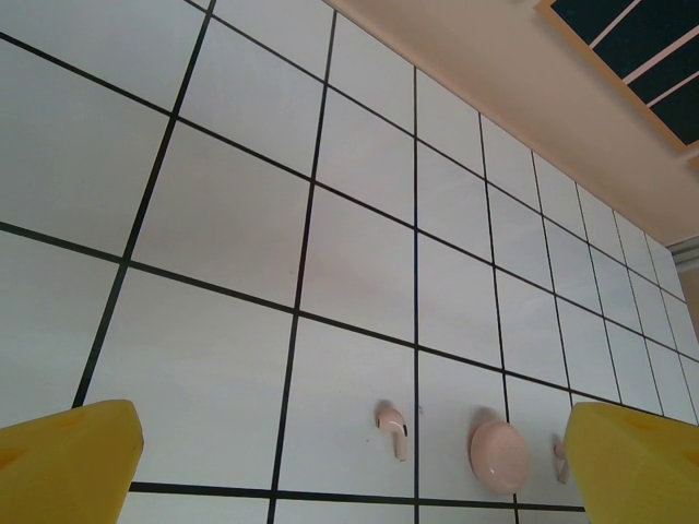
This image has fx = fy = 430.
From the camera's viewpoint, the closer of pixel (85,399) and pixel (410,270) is pixel (85,399).
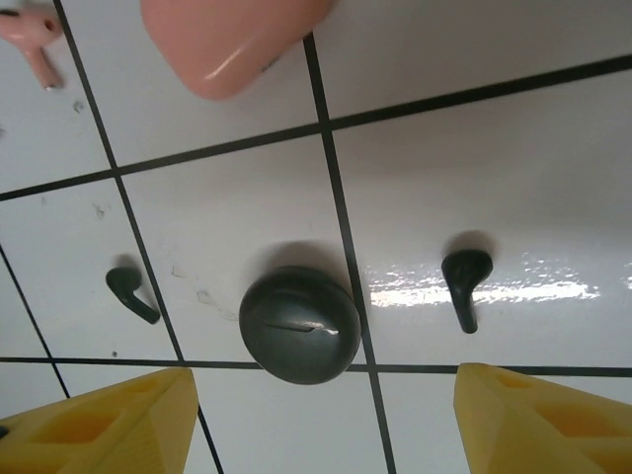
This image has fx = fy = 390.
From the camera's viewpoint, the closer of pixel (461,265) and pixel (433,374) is pixel (461,265).
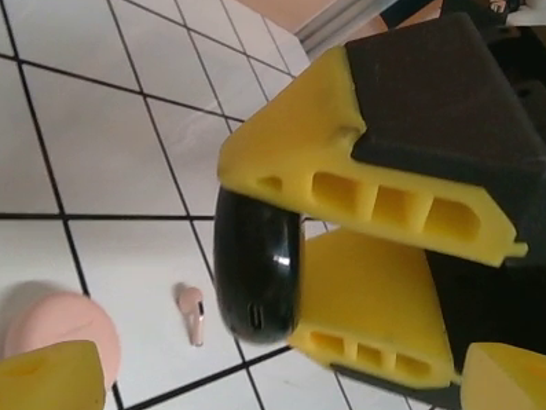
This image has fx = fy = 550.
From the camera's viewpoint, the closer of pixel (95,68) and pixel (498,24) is pixel (498,24).
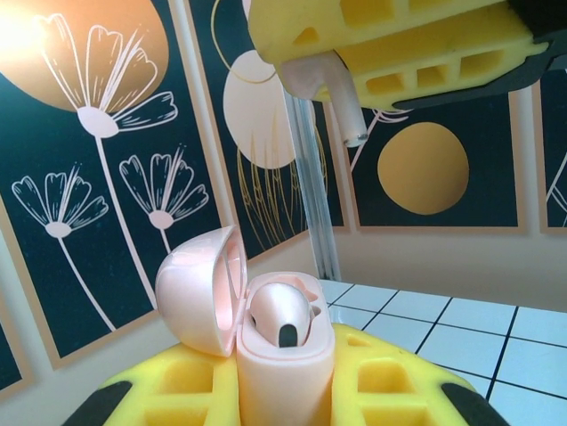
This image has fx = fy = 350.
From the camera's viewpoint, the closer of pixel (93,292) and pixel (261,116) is pixel (93,292).
